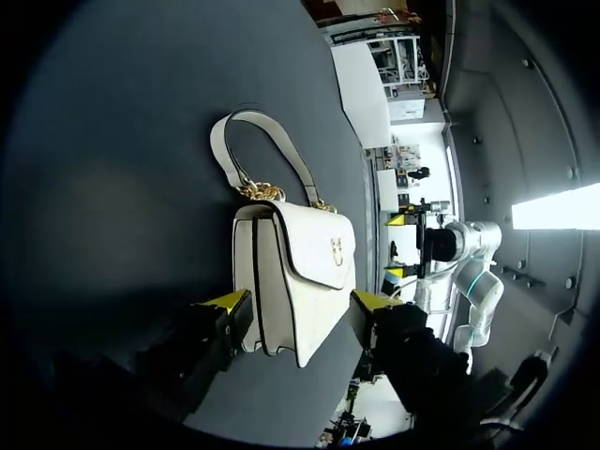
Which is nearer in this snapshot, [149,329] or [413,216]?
[149,329]

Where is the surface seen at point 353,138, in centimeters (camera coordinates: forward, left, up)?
(67.8, -20.4, 32.0)

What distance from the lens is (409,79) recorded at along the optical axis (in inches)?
100.12

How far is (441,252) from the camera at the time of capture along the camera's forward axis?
0.33 metres

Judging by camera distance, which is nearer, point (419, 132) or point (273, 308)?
point (273, 308)

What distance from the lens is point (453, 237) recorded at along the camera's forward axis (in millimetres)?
307

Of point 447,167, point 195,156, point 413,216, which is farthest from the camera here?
point 447,167

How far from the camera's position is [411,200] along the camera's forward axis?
4124 millimetres

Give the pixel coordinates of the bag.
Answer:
(301,277)

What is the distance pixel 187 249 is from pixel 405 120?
5.04m

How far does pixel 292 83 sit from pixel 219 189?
23.7 centimetres

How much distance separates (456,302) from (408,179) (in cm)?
312.7

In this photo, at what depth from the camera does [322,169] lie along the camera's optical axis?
0.35 metres

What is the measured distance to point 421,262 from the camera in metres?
0.37

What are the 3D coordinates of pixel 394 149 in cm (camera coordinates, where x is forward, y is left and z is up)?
(435.6, -238.4, 186.6)

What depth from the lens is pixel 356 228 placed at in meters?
0.60

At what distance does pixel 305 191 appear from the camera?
0.943 feet

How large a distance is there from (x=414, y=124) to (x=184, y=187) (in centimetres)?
502.7
